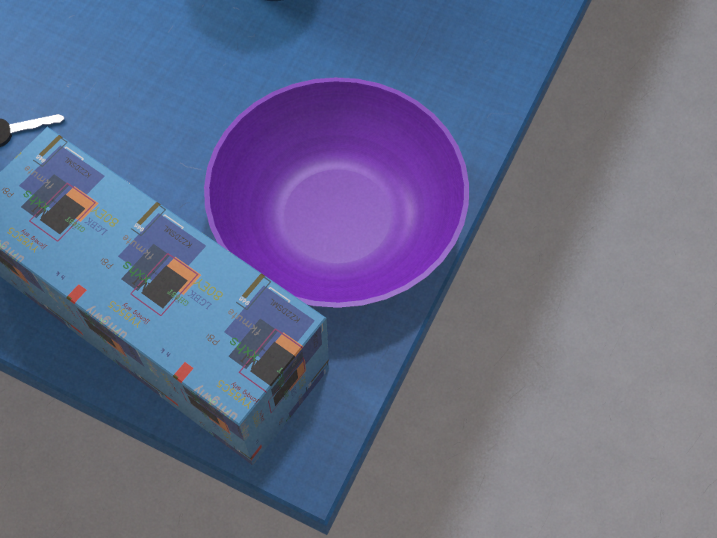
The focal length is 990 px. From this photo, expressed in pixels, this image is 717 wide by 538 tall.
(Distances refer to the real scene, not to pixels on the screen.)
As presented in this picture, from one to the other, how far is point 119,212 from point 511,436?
2.796ft

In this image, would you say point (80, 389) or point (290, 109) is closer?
point (80, 389)

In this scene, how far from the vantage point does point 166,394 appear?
0.54m

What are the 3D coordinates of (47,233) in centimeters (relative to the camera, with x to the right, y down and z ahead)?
(-16.2, -1.8, 51.3)

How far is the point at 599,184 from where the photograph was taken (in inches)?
56.41

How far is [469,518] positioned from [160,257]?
817 millimetres

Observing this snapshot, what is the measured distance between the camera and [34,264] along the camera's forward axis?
50.5cm

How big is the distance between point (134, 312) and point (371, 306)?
14.7cm

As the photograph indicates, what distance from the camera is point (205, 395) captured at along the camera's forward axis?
1.561ft

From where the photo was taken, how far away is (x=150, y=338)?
48.8 cm

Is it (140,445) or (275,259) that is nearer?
(275,259)

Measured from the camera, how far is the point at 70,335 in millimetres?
570

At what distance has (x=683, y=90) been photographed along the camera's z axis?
4.942 feet

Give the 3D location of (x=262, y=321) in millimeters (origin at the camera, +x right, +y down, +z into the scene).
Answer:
(-48, 26, 493)

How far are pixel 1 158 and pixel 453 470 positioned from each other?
30.95 inches

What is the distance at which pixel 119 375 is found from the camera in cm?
56.0

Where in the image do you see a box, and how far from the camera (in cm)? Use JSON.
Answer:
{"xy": [157, 295], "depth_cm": 49.8}

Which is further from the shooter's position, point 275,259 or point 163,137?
point 163,137
